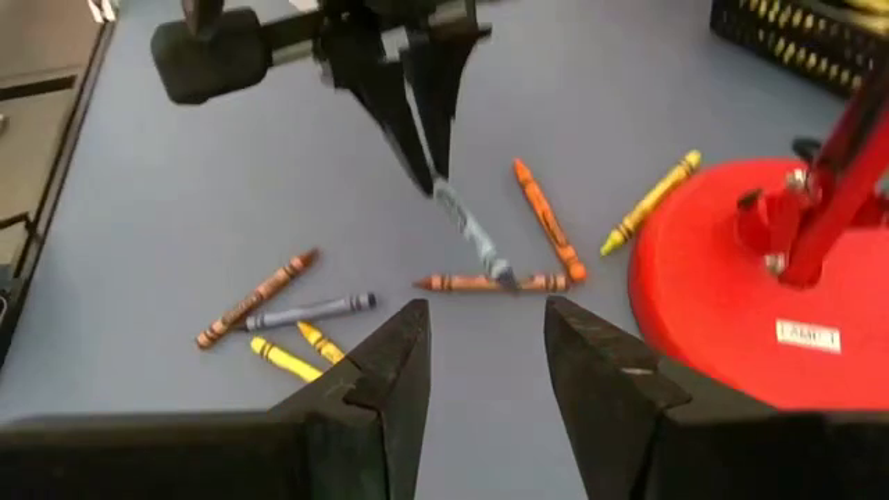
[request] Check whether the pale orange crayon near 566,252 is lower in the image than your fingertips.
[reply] No.
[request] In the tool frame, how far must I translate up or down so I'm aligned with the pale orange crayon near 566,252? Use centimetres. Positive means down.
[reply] 3.8
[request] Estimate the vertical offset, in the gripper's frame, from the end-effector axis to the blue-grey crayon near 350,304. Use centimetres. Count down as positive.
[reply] 7.0
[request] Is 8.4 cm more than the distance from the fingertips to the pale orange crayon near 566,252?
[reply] No.
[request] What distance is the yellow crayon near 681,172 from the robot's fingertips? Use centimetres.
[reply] 22.3
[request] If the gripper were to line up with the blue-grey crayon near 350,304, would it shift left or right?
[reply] left
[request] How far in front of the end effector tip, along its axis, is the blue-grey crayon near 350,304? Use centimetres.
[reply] 14.7
